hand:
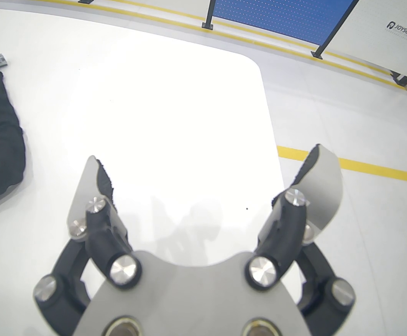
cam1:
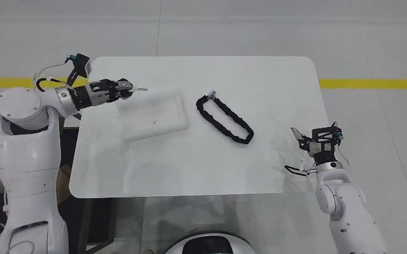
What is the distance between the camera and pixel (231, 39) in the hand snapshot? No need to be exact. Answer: about 1.8 m
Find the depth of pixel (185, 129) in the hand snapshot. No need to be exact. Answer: about 0.3 m
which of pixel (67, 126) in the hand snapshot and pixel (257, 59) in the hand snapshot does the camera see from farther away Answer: pixel (257, 59) in the hand snapshot
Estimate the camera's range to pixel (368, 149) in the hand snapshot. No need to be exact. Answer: about 1.4 m
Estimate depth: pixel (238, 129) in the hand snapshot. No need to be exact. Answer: about 0.3 m
